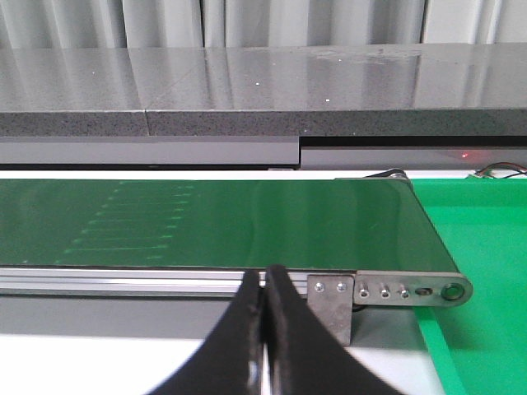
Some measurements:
**Question:** The metal bracket at x=330, y=292: nearer than 300 mm to the end effector's fingertips?
A: No
B: Yes
**Answer:** B

